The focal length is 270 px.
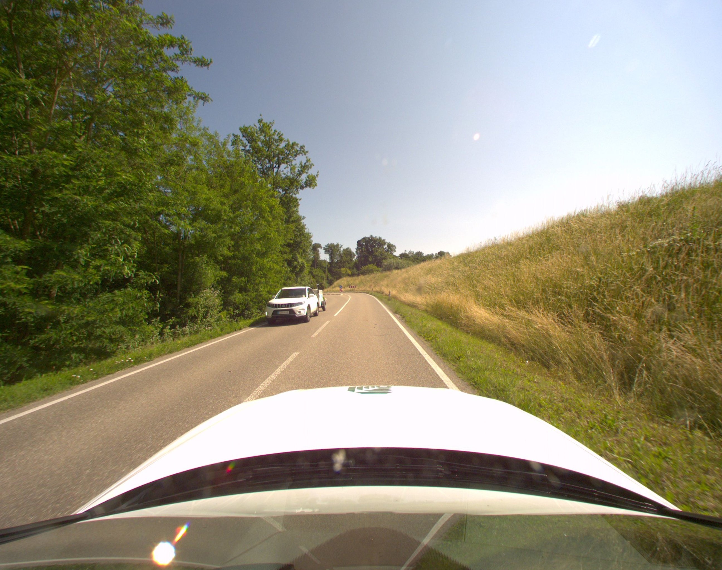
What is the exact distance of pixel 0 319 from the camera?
20.5ft

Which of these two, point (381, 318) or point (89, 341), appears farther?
point (381, 318)

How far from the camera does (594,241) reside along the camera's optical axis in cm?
930

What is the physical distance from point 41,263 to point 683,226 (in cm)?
1549

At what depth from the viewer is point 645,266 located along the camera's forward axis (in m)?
6.26

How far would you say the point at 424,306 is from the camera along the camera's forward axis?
15314 mm

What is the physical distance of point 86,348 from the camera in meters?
7.43

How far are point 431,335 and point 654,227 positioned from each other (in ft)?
22.3

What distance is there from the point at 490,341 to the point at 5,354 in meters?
11.8

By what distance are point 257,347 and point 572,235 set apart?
1179 cm

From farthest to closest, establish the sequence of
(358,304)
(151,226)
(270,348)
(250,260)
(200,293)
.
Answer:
(358,304) → (250,260) → (200,293) → (151,226) → (270,348)

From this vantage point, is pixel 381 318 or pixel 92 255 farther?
pixel 381 318

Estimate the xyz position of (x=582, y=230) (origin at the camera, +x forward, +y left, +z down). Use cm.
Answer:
(1103, -882, -215)

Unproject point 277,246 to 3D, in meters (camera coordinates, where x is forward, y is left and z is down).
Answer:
(19.87, 6.52, -2.69)

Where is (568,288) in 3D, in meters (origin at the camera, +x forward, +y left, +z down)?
(7.08, -5.32, 0.13)

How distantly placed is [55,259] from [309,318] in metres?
7.99

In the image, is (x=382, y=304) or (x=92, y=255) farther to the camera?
(x=382, y=304)

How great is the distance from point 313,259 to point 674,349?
1738 inches

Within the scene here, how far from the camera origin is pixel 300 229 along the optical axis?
1271 inches

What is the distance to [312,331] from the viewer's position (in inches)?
355

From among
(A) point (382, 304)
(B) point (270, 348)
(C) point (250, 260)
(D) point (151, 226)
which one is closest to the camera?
(B) point (270, 348)

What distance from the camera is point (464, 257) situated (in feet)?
81.4

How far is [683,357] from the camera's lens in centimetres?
330
